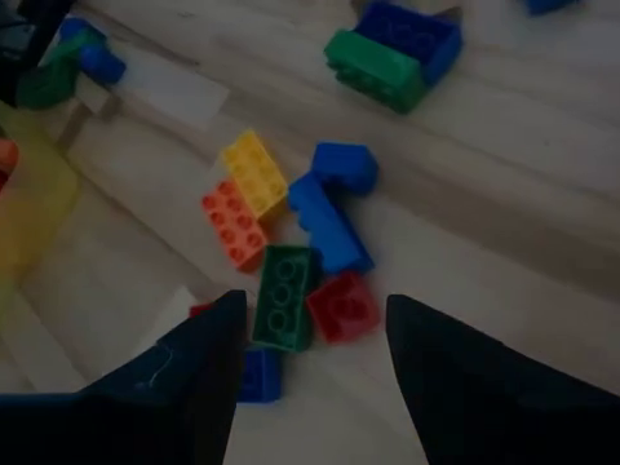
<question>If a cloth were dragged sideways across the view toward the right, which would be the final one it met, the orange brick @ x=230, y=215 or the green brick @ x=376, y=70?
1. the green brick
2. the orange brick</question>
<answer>1</answer>
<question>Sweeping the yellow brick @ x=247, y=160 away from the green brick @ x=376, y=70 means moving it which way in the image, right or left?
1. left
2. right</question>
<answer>1</answer>
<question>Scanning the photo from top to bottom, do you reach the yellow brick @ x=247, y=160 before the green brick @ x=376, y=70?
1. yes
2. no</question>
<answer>2</answer>
